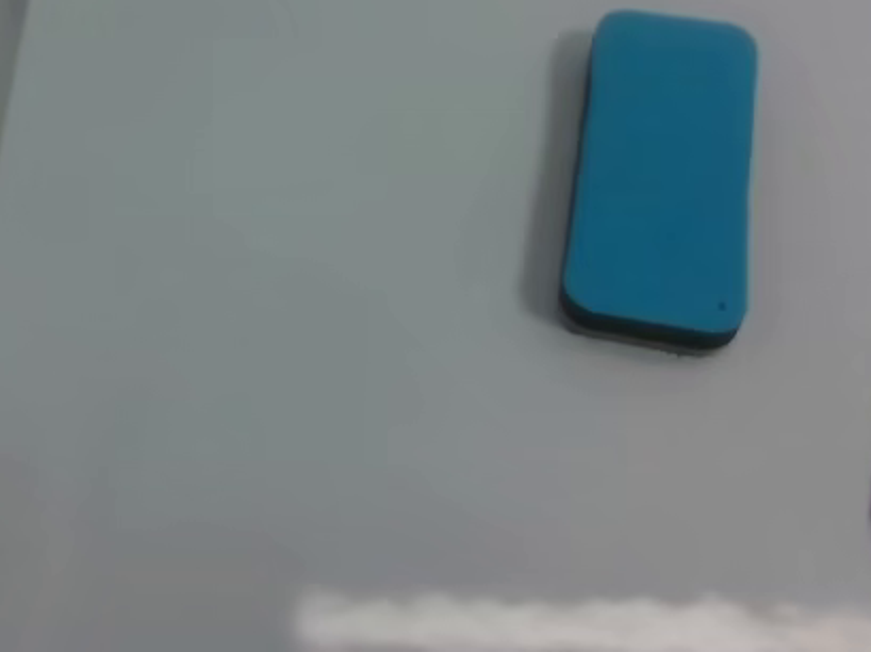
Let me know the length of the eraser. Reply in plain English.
Roughly 11 cm.
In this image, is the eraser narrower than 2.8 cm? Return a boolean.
false
